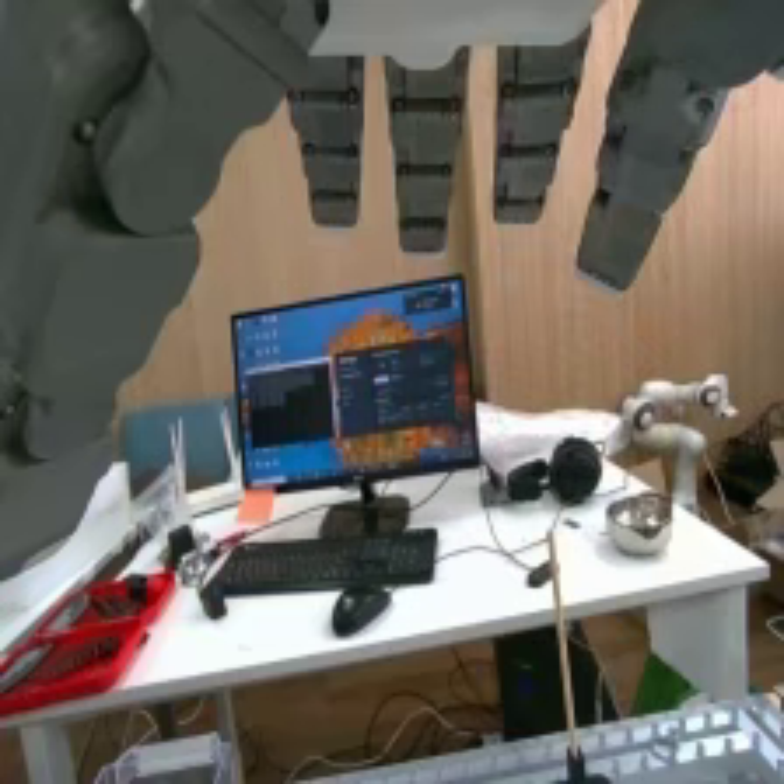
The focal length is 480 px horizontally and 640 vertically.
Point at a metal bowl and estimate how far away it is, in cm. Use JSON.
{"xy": [638, 523], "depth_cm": 83.3}
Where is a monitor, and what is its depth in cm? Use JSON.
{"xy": [365, 386], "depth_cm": 109.0}
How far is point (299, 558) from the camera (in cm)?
97.3
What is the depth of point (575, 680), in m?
1.04
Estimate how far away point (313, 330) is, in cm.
110.6
